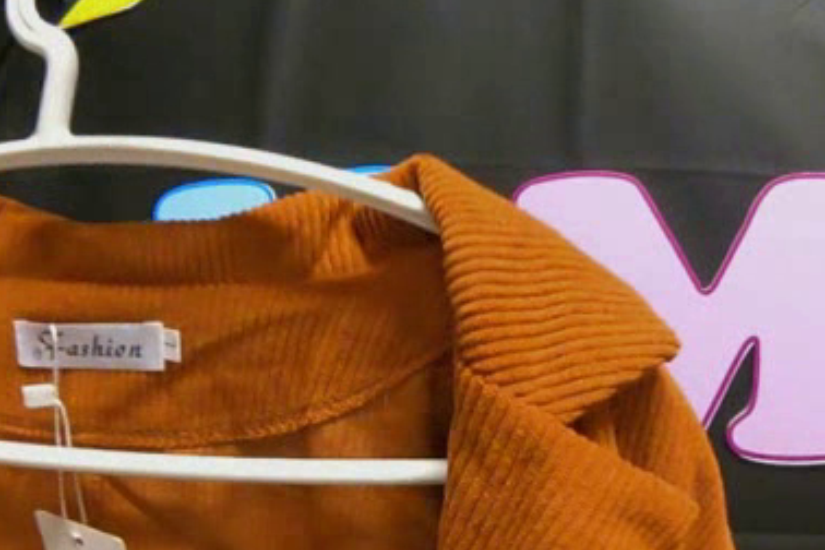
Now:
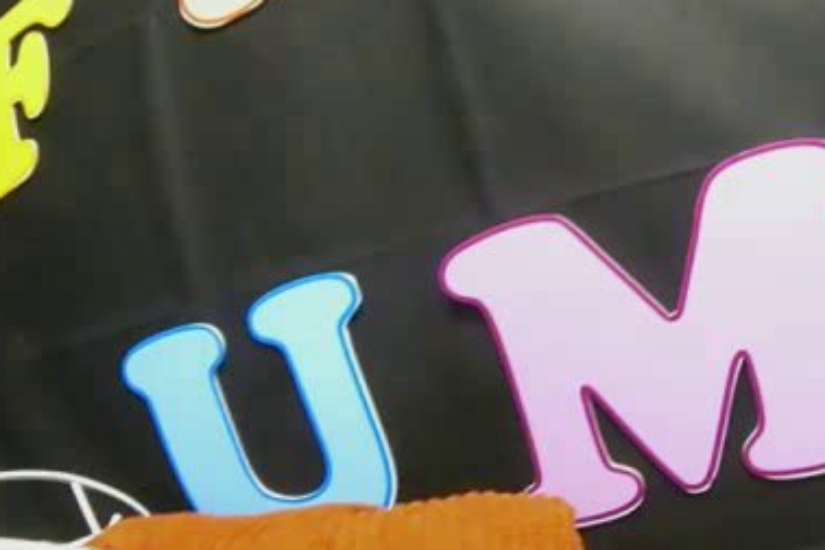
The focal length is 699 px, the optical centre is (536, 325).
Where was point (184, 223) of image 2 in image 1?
[277, 91]
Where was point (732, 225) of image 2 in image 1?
[775, 230]
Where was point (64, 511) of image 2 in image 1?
hidden
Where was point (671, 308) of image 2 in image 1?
[706, 283]
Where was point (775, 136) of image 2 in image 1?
out of view
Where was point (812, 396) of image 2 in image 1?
[800, 393]
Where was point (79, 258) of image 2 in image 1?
[149, 98]
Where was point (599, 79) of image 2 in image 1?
[703, 80]
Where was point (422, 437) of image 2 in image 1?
hidden
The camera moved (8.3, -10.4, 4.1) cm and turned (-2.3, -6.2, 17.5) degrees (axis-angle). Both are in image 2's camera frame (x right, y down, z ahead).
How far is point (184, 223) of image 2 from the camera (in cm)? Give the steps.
In image 1: (277, 91)
Lens distortion: too large to triangulate
Depth by eye ≈ 66.3 cm
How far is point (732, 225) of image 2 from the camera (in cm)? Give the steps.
In image 1: (775, 230)
Lens distortion: too large to triangulate
Depth by eye ≈ 53.8 cm
